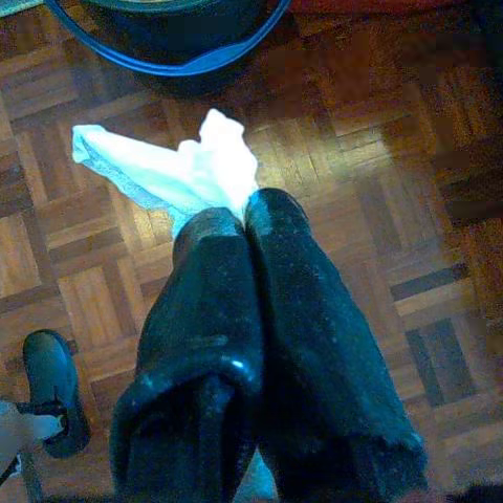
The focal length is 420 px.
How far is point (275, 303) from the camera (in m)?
0.060
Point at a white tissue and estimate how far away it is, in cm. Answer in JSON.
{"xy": [210, 173], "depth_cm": 9.6}
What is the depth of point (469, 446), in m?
0.654
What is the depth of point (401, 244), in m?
0.654
